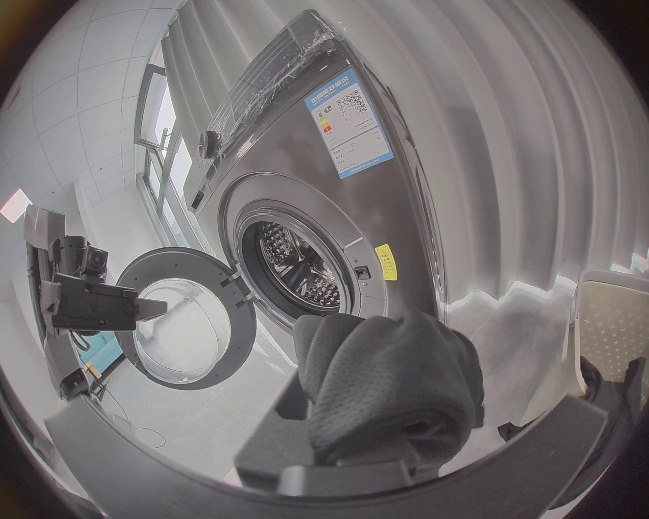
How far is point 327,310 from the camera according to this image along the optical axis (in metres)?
0.471

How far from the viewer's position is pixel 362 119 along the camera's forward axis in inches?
5.89

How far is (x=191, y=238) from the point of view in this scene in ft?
7.032

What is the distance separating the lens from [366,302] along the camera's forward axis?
0.291 meters

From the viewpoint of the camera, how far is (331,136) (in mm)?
175

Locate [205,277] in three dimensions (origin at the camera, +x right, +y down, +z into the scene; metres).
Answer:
(-0.330, 0.051, 0.428)

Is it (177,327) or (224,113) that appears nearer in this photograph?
(224,113)

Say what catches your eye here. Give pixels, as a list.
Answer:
- window [159,149]

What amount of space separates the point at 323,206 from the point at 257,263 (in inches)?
12.79

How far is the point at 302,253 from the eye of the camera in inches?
30.22

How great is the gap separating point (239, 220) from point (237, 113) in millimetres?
220

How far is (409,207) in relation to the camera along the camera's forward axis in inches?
6.89

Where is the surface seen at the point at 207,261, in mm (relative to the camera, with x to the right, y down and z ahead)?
(-324, 5, 429)

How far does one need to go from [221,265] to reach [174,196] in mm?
2569

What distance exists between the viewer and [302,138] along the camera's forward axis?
0.627ft

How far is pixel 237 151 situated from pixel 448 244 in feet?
2.130

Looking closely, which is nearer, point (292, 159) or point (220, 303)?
point (292, 159)

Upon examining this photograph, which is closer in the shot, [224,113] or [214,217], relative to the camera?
[224,113]
